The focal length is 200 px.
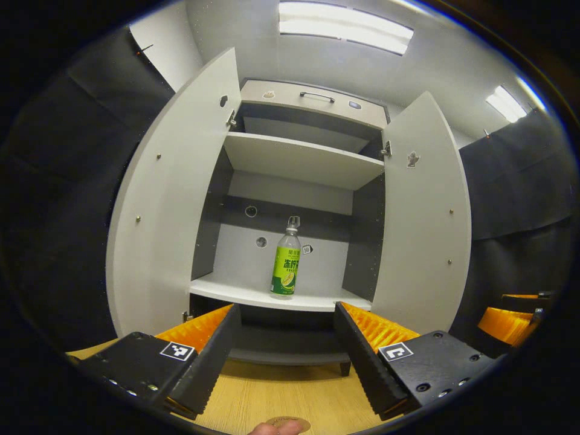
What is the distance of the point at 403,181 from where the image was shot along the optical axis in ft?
1.335

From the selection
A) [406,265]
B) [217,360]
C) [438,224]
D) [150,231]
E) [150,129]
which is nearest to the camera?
[217,360]

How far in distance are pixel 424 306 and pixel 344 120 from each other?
0.591 m

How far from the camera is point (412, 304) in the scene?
0.946 ft

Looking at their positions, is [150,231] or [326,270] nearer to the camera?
[150,231]

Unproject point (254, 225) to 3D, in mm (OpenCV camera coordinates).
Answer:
(-124, 30, 676)

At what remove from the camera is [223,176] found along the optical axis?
0.580 m

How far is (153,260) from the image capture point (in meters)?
0.215

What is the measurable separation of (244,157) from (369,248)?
0.495 m

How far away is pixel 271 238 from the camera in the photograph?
0.678 meters

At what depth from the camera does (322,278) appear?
68.7 centimetres

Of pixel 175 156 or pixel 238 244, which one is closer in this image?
pixel 175 156

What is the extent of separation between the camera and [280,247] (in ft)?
1.488

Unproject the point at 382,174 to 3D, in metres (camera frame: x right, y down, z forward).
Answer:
(0.279, -0.151, 0.536)

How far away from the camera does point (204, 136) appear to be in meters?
0.316

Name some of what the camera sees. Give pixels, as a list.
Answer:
- green-labelled clear plastic bottle (285, 263)

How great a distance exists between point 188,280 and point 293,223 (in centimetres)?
42.6

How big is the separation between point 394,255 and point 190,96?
0.531 m
